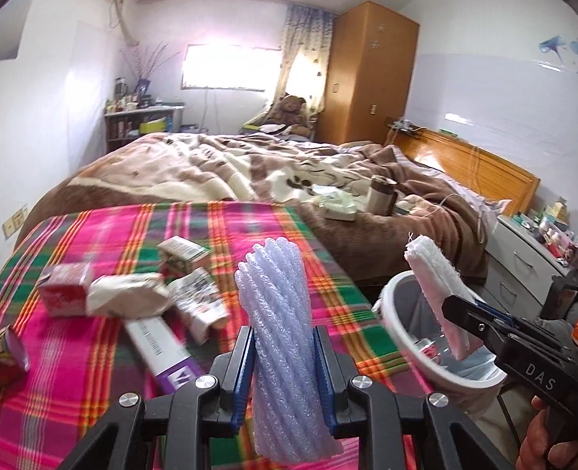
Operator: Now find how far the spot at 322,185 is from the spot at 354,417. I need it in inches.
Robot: Roughly 35.3 in.
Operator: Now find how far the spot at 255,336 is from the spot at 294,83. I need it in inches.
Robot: Roughly 109.0 in.
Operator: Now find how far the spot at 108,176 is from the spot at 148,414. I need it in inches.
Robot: Roughly 31.5 in.
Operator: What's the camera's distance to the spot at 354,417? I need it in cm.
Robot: Approximately 6.0 cm.
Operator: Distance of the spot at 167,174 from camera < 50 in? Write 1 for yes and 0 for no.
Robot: 1
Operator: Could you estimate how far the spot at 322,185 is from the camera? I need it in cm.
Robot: Estimated at 91.9 cm.
